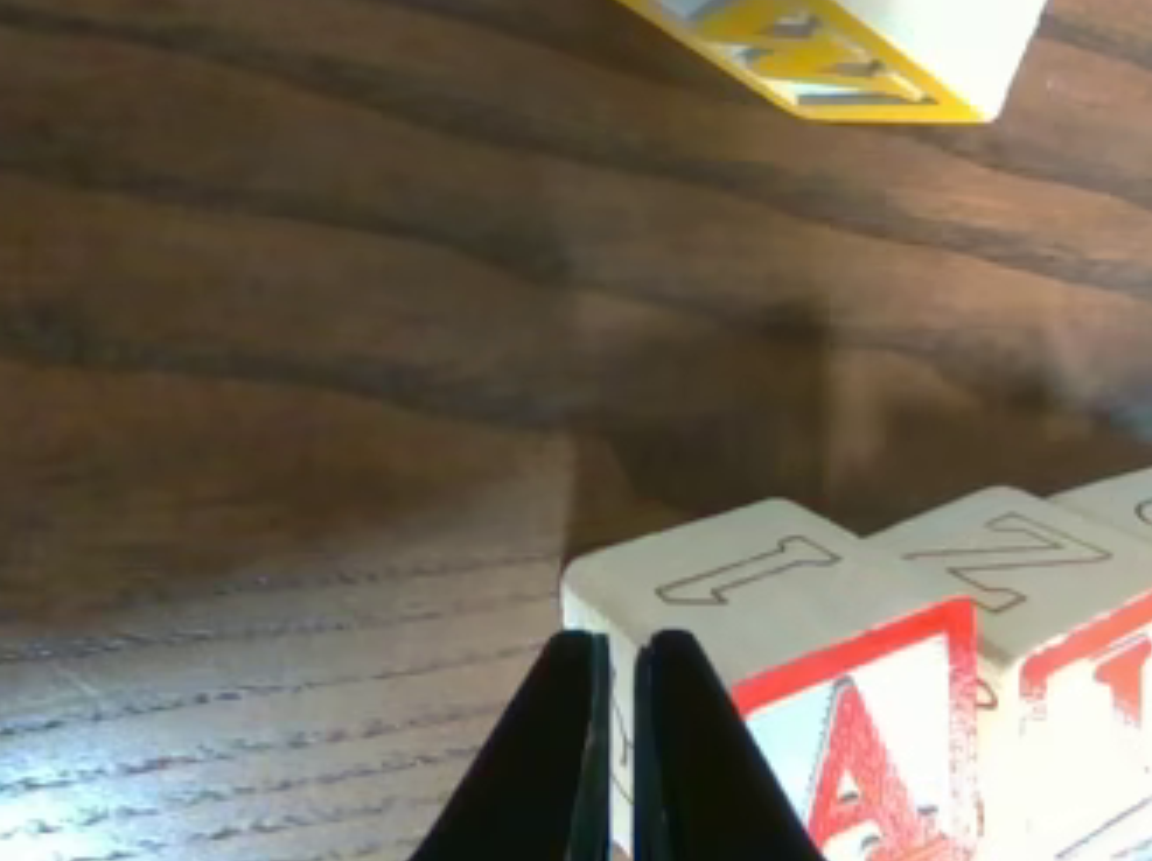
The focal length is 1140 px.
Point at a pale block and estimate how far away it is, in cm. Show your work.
Pixel: (1090, 600)
Endpoints: (1018, 492), (1134, 844)
Span in pixels = √((1134 − 1018)² + (844 − 492)²) = 371 px
Real span ≈ 4.0 cm
Depth = focal length × real span / span in pixels = 1140 × 4.0 / 371 = 12.3 cm
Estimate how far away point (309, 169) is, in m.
0.102
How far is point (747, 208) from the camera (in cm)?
12.4
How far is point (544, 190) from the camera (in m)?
0.113
